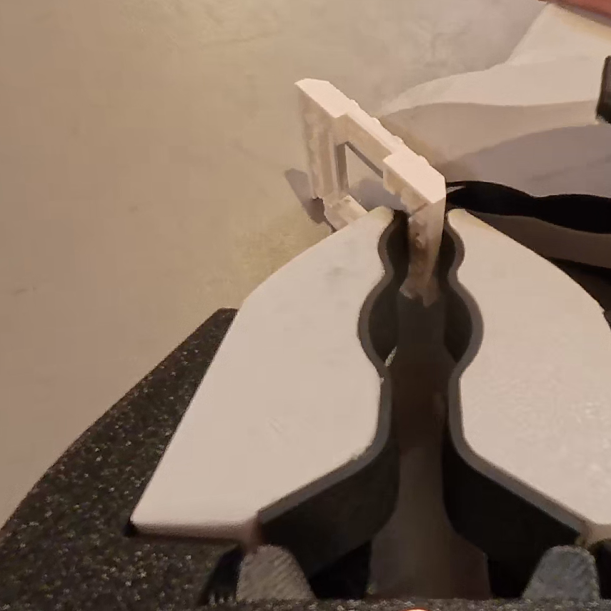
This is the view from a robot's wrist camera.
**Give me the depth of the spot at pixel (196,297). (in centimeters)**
15.4

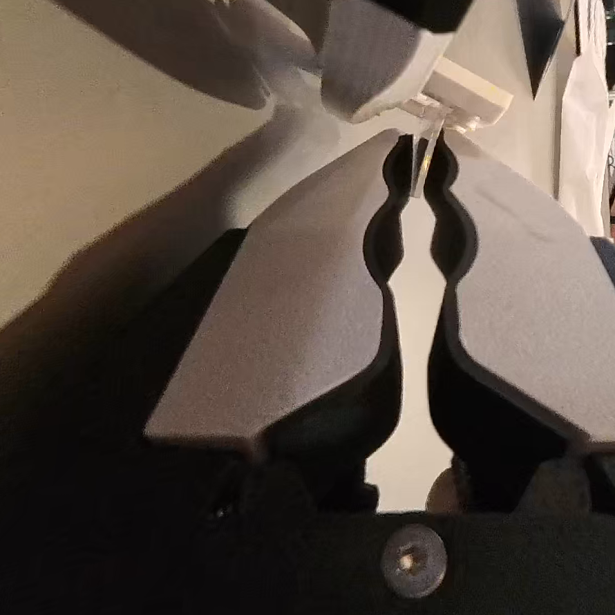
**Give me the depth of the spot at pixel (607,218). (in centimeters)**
59.6

